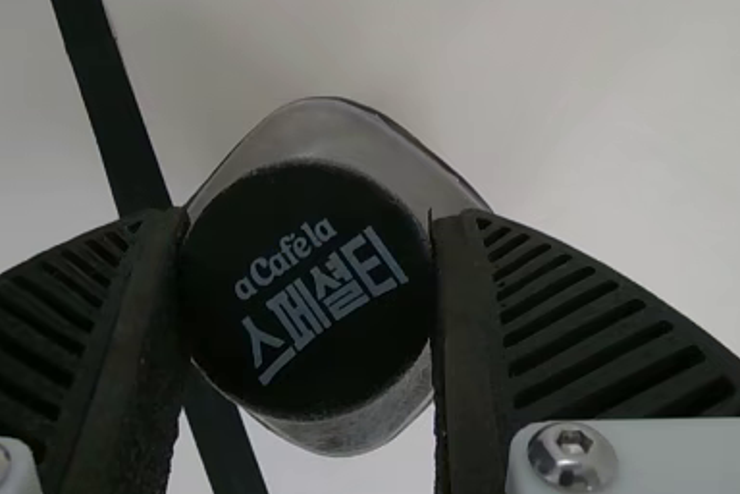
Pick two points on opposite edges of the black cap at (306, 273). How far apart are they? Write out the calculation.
Physical span ≈ 3.6 cm
Edges: (306, 163), (306, 417)
Apparent span = 417 - 163 = 254 px
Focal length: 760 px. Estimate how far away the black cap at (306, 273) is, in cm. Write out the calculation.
Depth = focal length · physical span / apparent span = 760 · 3.6 / 254 = 10.8 cm
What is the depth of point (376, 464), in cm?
27.1
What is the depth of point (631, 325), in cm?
8.7
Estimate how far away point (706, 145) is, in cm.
27.8
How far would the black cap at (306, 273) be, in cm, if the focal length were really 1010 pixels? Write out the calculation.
Depth = focal length · physical span / apparent span = 1010 · 3.6 / 254 = 14.3 cm
